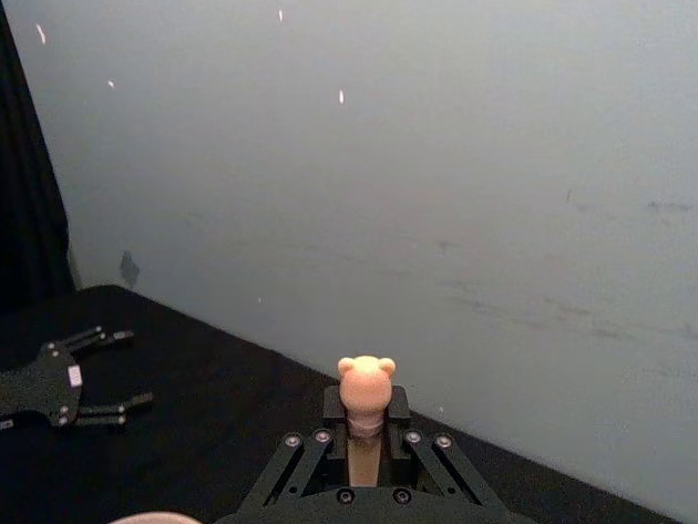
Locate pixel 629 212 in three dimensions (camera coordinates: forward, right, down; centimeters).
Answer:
(35.5, 22.9, -4.1)

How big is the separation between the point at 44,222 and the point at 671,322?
3.328 feet

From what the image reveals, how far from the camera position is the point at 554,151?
371mm

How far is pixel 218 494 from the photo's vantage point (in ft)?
1.366

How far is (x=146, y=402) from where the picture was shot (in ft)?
1.239

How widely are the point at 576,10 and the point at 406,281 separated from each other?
0.948 ft

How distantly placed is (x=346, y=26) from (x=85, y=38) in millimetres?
480

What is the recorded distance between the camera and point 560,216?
1.261ft

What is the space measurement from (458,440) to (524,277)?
200 millimetres

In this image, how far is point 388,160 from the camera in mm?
457

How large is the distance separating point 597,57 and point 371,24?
0.669 feet

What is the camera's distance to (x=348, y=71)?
450mm

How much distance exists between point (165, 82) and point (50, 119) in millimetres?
358

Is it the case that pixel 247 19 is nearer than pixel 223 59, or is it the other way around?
pixel 247 19

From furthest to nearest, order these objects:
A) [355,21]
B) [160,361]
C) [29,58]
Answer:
[29,58] → [160,361] → [355,21]

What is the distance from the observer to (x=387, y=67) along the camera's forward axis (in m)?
0.426

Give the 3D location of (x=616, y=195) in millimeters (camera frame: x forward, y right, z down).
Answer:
(357, 219, -55)

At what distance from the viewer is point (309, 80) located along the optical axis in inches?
18.79

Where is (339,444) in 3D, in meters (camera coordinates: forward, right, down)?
(0.134, -0.003, 0.056)

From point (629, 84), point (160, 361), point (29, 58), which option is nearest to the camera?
point (629, 84)

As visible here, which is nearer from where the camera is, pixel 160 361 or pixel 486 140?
pixel 486 140

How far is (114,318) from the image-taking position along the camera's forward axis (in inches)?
28.41

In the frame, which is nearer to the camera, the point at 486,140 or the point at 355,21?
the point at 486,140
